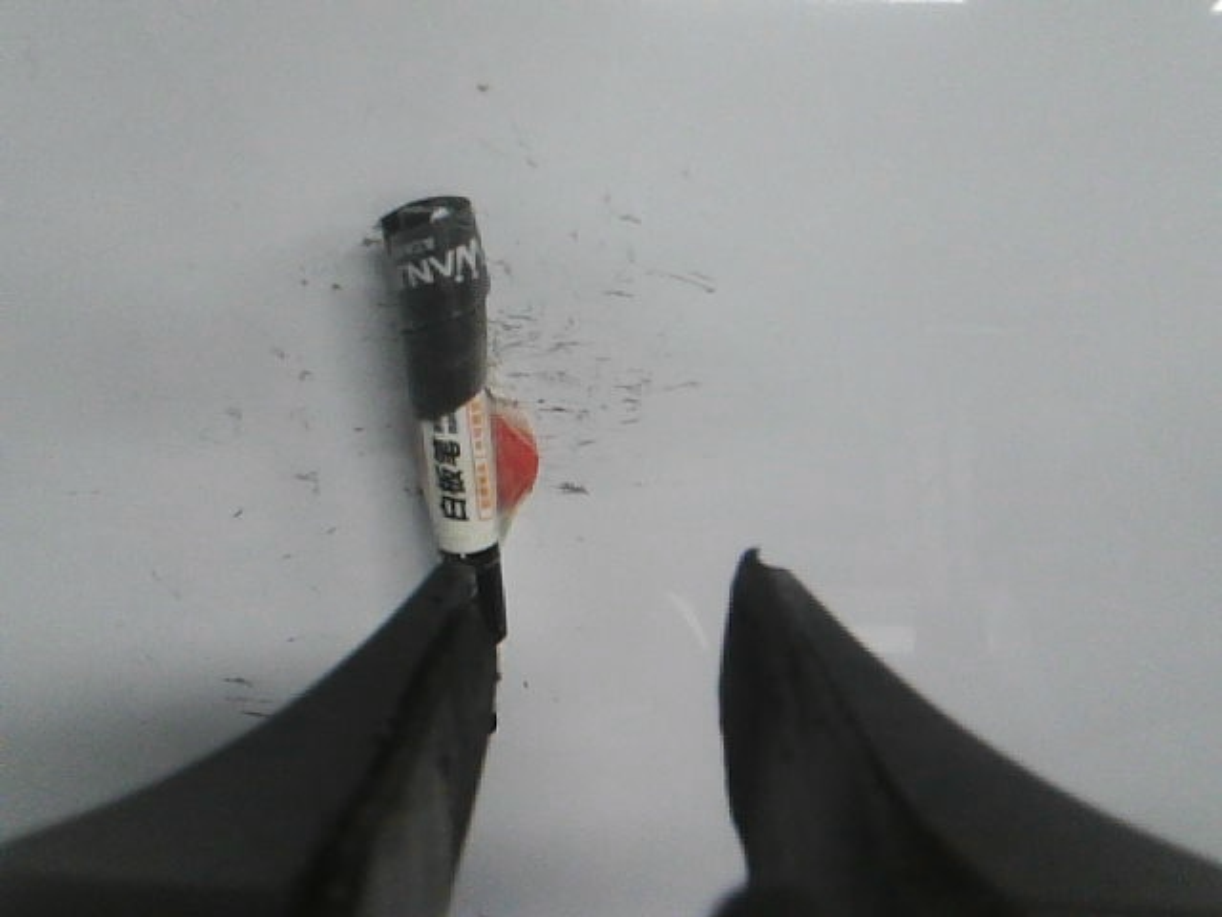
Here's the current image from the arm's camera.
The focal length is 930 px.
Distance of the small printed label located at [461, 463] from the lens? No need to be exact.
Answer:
22 cm
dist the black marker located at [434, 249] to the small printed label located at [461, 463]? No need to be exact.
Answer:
5 cm
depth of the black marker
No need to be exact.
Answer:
19 cm
